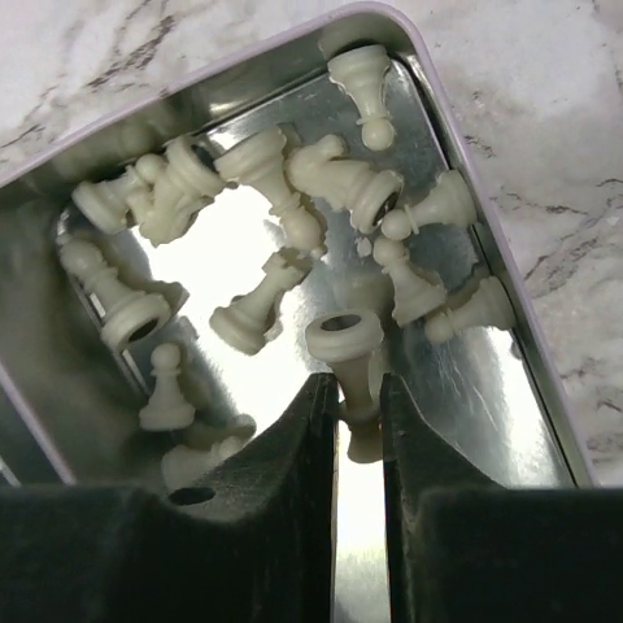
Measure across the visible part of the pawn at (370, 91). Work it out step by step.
True size ≈ 2.3 cm
Edges: (350, 50), (394, 137)
Size in pixels = sqrt((394 - 350)^2 + (137 - 50)^2) = 97 px
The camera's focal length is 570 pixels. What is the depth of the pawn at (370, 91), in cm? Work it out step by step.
Depth = focal length * true size / size in pixels = 570 * 2.3 / 97 = 13.5 cm
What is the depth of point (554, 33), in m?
0.150
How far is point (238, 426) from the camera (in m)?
0.179
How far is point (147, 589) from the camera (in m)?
0.036
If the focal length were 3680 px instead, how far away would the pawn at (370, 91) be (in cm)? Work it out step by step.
Depth = focal length * true size / size in pixels = 3680 * 2.3 / 97 = 87.3 cm
